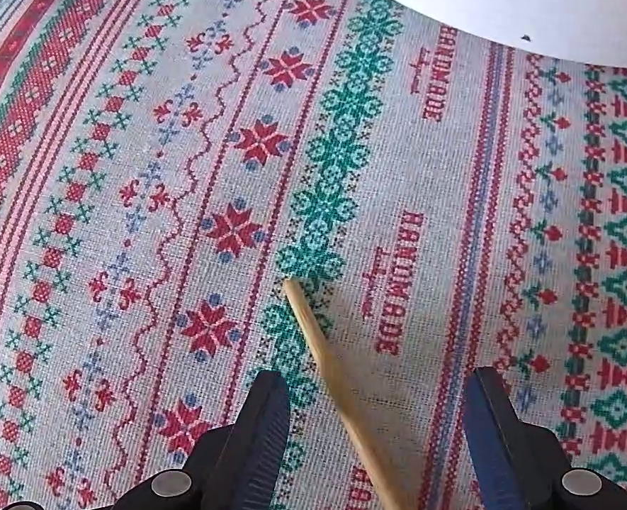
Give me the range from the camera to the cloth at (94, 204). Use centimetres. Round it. 16 cm
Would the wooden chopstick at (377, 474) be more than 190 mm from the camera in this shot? nope
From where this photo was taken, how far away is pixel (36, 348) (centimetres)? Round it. 15 cm
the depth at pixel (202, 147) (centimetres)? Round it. 16 cm
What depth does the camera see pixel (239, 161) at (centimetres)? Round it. 16 cm
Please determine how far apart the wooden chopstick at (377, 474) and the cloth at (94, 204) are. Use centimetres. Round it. 12 cm
